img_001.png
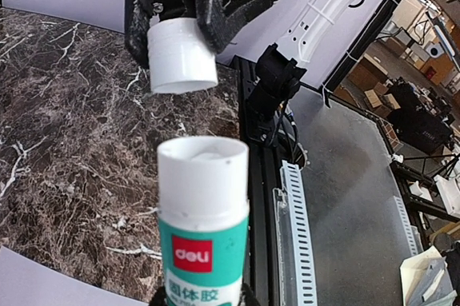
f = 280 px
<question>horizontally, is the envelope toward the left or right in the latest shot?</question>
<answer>left</answer>
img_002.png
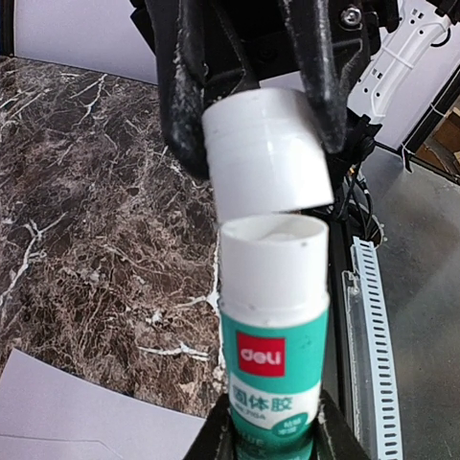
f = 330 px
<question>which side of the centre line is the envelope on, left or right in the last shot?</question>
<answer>left</answer>
